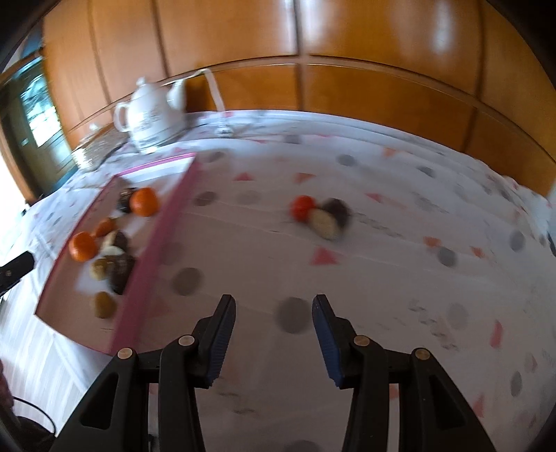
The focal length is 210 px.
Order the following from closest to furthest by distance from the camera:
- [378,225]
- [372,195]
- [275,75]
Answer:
[378,225]
[372,195]
[275,75]

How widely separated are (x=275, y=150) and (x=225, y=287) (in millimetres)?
242

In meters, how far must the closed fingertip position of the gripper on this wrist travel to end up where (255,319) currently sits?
0.046

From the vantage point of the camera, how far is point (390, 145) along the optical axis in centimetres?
32.8

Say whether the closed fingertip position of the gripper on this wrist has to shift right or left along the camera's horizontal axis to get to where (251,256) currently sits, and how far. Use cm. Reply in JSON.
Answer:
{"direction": "left", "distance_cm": 2.2}

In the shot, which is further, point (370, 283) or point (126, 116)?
point (126, 116)

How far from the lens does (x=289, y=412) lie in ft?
0.375

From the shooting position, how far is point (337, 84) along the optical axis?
335 mm

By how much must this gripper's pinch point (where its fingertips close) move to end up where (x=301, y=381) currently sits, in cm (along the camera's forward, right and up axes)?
(0.0, 1.9, -6.3)

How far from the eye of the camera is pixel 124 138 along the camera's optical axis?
1.789 ft

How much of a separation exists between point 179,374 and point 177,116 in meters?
0.537

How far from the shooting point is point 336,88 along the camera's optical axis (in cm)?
34.3

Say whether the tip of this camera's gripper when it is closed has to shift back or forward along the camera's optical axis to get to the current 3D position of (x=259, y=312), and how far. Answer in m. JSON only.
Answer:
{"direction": "forward", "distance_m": 0.039}

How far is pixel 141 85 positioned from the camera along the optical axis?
335 millimetres

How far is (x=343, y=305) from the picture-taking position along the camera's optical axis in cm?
16.8

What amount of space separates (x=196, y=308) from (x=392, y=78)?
1.626 ft

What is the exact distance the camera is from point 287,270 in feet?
0.636

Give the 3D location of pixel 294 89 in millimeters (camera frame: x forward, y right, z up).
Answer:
(378, 46, 335)

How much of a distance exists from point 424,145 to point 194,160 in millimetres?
441

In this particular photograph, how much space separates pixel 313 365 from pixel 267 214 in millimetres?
166

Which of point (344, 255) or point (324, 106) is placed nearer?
point (344, 255)

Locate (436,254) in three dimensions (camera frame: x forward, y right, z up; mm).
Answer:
(189, 184, -13)

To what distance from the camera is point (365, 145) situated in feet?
0.970

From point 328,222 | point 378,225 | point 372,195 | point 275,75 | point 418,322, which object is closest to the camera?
point 418,322

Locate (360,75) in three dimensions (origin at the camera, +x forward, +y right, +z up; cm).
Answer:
(30.0, 17.5, 33.1)

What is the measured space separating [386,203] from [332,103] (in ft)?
0.910

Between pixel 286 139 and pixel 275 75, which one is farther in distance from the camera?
pixel 275 75
